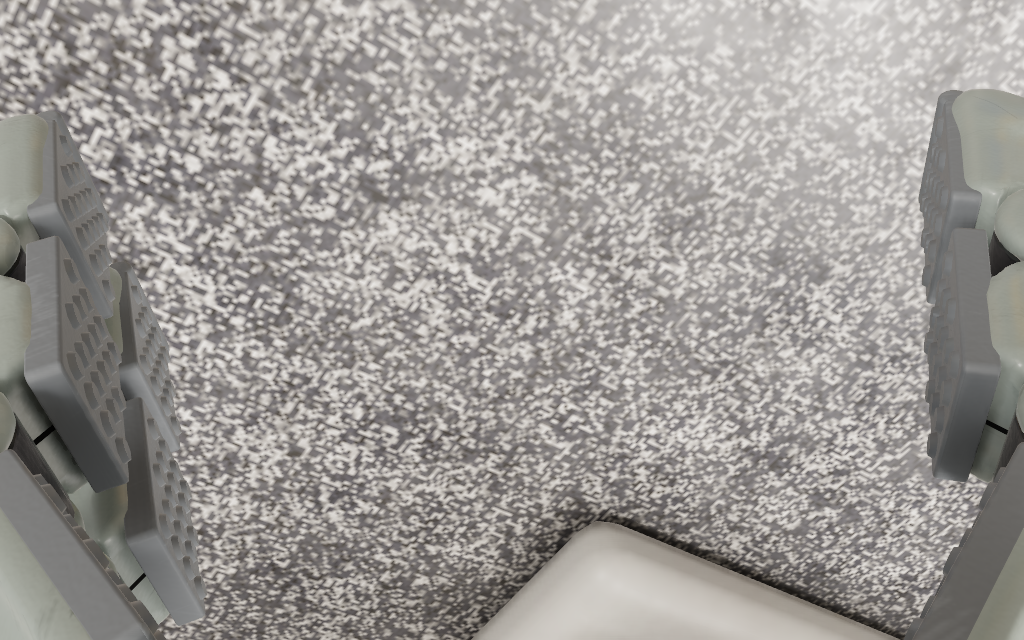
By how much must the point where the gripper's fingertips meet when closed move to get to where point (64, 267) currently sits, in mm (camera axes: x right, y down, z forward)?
(-50, 13, -37)

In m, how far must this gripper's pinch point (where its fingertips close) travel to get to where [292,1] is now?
0.259

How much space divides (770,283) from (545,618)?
0.222 metres

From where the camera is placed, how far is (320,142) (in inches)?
15.88

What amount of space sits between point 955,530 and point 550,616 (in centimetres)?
25.9

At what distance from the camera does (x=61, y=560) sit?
0.075m

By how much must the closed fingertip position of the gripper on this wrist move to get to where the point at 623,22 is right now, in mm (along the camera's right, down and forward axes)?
(43, -98, 242)

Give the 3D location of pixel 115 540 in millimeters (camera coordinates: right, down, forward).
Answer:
(-45, 25, 111)

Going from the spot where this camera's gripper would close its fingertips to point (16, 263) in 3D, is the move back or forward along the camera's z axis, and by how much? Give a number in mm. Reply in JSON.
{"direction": "back", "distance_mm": 34}

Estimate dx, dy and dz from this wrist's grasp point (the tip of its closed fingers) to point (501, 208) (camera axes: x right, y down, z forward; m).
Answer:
(-0.005, -0.030, 0.286)

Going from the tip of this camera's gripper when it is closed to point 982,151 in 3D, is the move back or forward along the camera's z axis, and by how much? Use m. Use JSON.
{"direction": "back", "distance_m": 0.022}

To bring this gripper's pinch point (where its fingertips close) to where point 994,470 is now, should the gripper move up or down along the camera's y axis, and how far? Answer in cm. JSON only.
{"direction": "down", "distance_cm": 3.5}

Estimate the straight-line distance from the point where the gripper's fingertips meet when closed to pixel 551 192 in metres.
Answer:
0.287

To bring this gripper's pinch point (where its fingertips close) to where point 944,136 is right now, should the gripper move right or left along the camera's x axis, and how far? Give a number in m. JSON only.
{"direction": "right", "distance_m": 0.057}

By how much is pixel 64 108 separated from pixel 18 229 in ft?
0.990

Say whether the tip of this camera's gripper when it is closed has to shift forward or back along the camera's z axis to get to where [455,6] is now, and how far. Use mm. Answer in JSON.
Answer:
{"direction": "forward", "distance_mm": 231}

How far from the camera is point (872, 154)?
1.424ft

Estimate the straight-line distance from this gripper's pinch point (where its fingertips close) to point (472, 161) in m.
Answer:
0.276

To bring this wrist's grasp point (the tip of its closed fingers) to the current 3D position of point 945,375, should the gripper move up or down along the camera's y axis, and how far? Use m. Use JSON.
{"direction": "down", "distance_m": 0.025}

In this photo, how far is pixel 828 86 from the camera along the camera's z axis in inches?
16.22
